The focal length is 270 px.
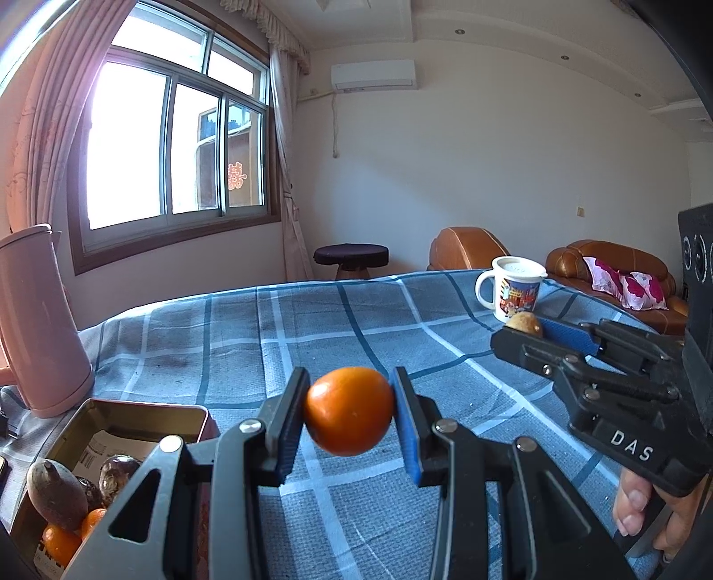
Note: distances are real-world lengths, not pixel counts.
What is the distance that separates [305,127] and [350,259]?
1.462 metres

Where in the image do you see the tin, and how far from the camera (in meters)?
(134, 417), 0.172 meters

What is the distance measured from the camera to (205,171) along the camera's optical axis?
4.760 feet

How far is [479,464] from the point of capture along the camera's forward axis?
0.191 ft

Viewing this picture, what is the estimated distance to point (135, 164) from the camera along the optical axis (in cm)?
89.3

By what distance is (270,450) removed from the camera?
7.1 centimetres

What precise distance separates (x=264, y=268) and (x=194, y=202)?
83.1cm

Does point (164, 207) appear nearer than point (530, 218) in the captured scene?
Yes

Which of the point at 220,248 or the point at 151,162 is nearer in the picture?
the point at 151,162

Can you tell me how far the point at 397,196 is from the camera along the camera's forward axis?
7.564 ft

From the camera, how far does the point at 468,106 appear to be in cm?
184.0

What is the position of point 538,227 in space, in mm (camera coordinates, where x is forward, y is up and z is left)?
(2080, 744, -1831)

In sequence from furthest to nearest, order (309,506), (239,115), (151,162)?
(239,115) → (151,162) → (309,506)

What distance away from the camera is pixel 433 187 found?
2.204m

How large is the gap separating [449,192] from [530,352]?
2462 millimetres

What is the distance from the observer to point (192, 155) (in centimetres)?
129.1

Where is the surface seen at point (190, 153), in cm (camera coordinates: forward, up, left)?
(127.3, 92.6, 96.6)

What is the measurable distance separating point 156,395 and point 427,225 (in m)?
2.440
